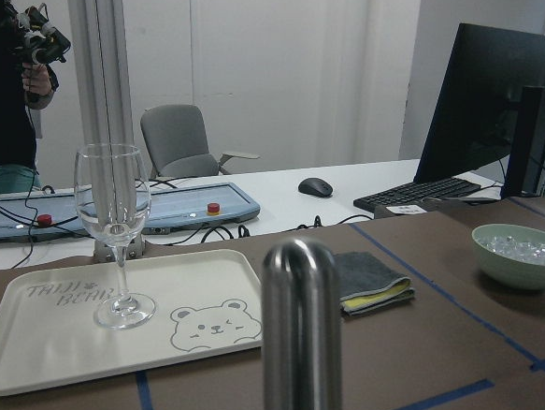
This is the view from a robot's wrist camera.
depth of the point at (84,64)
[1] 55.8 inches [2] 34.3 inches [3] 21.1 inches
[3]
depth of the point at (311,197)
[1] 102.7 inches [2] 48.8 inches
[2]
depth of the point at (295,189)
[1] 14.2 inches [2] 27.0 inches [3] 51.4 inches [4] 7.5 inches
[3]
